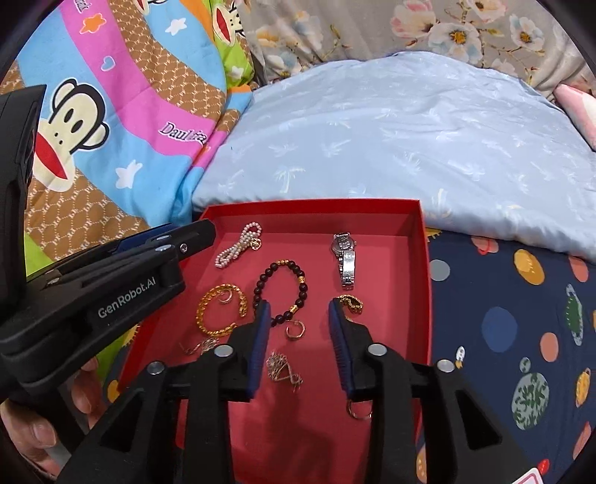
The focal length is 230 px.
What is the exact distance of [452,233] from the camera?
0.678 ft

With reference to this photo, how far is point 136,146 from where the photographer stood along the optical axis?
1.061 feet

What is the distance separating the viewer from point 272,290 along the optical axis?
0.228 m

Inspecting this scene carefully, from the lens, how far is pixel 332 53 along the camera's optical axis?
0.667 meters

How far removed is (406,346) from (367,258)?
0.311ft

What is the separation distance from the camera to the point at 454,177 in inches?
8.18

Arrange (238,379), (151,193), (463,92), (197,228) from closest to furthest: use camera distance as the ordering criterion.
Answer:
1. (238,379)
2. (197,228)
3. (151,193)
4. (463,92)

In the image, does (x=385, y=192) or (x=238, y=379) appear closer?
(x=238, y=379)

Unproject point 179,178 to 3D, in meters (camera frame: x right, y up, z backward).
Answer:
(-0.185, 0.111, -0.312)

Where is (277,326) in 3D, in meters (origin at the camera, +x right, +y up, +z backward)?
(-0.020, -0.069, -0.203)

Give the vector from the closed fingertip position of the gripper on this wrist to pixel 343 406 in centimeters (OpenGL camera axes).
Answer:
(3.2, -8.2, -1.5)

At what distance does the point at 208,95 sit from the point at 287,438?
62.1 cm

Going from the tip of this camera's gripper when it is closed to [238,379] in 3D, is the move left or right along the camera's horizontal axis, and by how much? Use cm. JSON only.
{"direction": "left", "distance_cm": 2.1}

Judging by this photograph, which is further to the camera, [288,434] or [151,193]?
[151,193]

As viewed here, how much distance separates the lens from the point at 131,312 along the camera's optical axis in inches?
2.99

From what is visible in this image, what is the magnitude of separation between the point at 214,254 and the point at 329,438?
24.2 centimetres

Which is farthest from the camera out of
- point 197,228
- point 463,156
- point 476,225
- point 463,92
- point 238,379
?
point 463,92

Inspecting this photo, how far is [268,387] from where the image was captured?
0.552ft

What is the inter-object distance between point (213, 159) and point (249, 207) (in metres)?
0.194

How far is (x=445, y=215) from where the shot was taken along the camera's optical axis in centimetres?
19.3

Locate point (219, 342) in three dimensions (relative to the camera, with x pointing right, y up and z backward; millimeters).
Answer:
(-79, -91, -206)

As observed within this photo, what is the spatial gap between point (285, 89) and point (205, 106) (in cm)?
30.9

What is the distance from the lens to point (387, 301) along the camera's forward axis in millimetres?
189

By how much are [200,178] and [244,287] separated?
213 millimetres

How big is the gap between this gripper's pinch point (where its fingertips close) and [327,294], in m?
0.085

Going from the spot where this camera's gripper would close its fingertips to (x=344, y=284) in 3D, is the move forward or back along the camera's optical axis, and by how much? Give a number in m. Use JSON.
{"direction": "forward", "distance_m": 0.073}

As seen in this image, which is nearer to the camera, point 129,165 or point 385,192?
point 385,192
